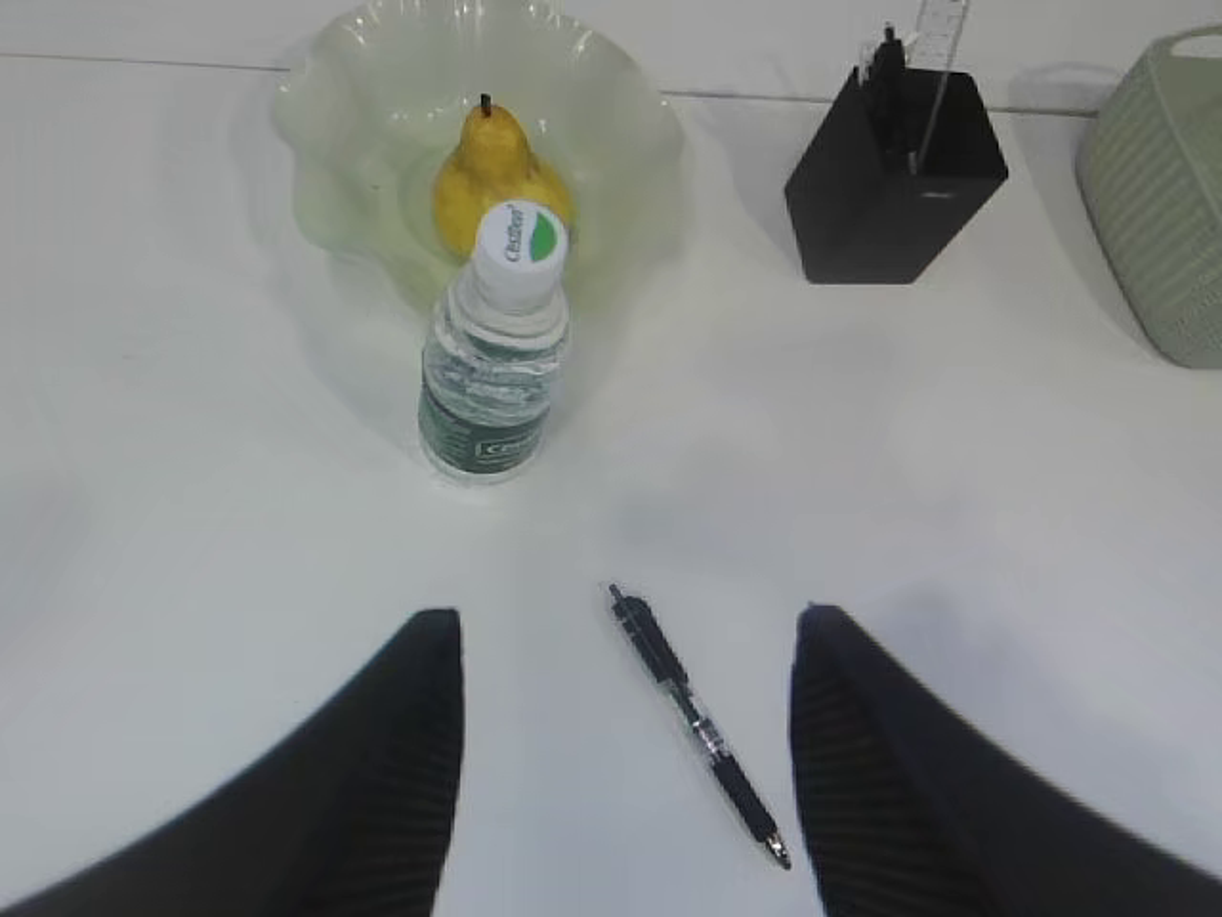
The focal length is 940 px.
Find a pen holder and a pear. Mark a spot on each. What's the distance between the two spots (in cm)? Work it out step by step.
Pen holder: pixel (871, 220), depth: about 51.7 cm
Pear: pixel (489, 170), depth: about 46.4 cm
Gap in the image plane: about 20.3 cm
Depth gap = 51.7 - 46.4 = 5.3 cm
Straight-line distance = sqrt(gap in the image plane^2 + depth gap^2) = sqrt(20.3^2 + 5.3^2) = 21.0 cm
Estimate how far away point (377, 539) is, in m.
0.446
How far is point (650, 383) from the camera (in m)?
0.515
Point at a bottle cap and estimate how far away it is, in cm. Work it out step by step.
Pixel: (524, 239)
Opposite edges: (506, 310), (531, 202)
Size in pixels = sqrt((531 - 506)^2 + (310 - 202)^2) = 111 px
Physical size: about 3.9 cm
Distance = focal length * physical size / size in pixels = 940 * 3.9 / 111 = 33.0 cm
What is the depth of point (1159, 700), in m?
0.499
